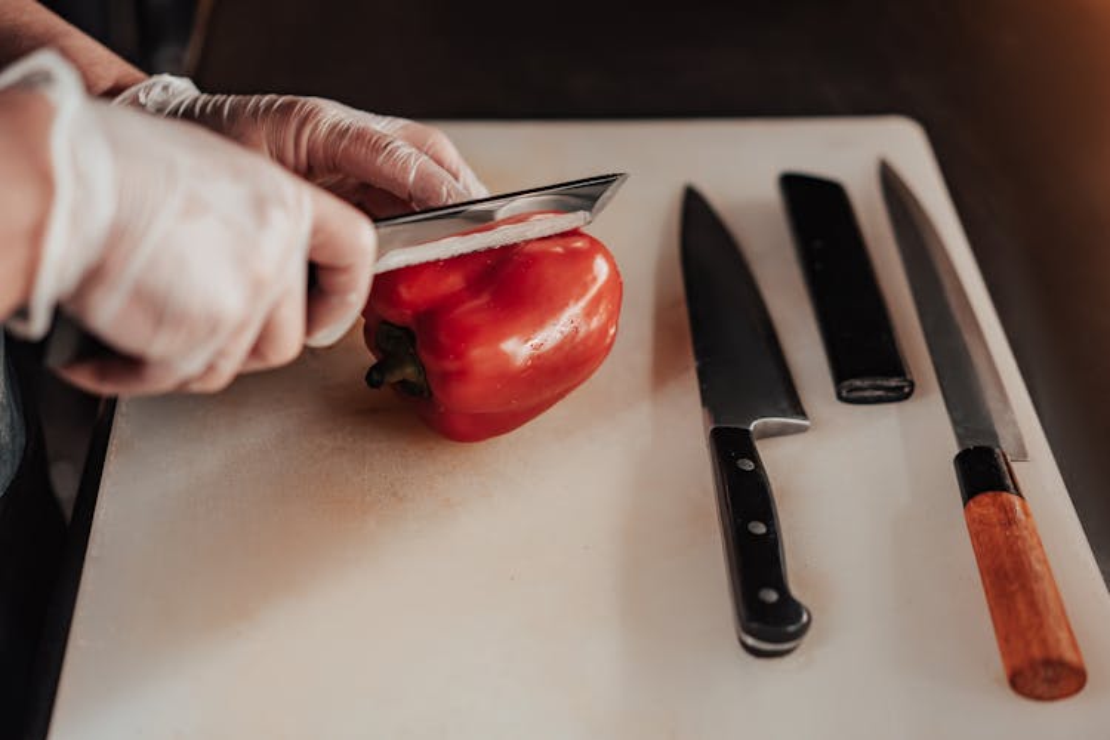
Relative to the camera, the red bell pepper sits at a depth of 754 millimeters.
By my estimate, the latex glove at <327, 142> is 793 millimeters from the camera.
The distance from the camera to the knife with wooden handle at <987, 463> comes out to 750 millimeters.
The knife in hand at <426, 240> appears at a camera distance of 726 millimeters.
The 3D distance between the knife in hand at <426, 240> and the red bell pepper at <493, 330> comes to 54 millimeters.
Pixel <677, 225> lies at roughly 898 millimeters from the camera.
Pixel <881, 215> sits 915 millimeters from the camera.
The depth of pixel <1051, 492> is 779 millimeters.
